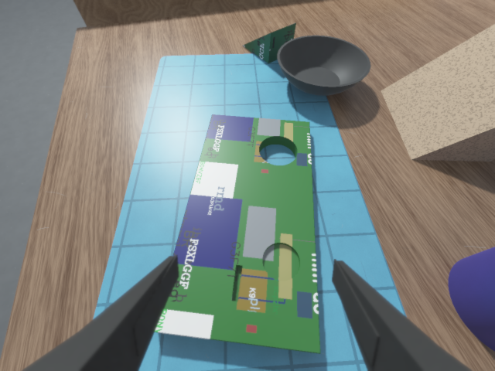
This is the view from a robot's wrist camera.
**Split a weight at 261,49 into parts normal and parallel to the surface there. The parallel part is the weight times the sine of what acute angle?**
90 deg

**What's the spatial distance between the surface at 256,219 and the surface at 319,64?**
26.4 cm

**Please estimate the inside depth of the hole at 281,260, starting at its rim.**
0.4 cm

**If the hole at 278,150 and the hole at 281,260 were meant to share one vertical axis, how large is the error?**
11.3 cm

